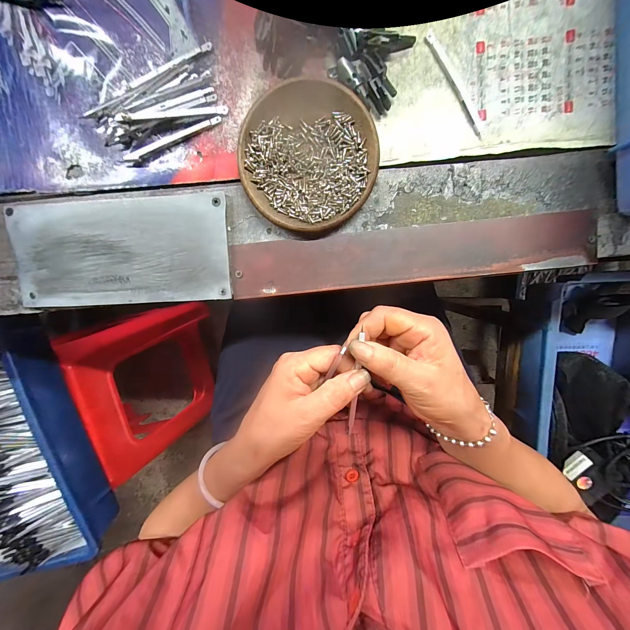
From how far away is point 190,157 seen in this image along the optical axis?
0.790 feet

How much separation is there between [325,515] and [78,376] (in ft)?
1.564

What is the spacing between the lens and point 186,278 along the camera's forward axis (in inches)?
9.72

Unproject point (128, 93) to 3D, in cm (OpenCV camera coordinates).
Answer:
(-16.1, -19.1, 23.3)

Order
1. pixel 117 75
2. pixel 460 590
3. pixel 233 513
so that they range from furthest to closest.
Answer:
1. pixel 117 75
2. pixel 233 513
3. pixel 460 590

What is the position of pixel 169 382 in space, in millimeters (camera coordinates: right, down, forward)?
(-486, 226, 900)

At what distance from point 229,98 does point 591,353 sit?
60.0cm

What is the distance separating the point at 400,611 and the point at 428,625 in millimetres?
15

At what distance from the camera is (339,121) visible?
0.223m

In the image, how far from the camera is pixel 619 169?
0.734 ft

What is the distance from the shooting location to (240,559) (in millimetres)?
182

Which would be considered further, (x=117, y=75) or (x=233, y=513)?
(x=117, y=75)

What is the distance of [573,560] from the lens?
0.574 feet

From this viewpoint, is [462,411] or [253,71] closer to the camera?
[462,411]

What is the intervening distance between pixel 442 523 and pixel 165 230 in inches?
13.39

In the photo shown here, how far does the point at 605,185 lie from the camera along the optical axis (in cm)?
23.4

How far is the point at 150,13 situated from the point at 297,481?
429 mm

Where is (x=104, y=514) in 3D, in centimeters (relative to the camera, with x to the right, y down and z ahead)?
(-35.1, 33.2, 44.9)

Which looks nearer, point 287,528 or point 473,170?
point 287,528

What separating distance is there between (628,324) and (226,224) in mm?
577

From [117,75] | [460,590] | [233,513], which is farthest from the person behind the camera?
[117,75]

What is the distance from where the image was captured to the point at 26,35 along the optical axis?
232mm

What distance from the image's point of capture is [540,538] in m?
0.186
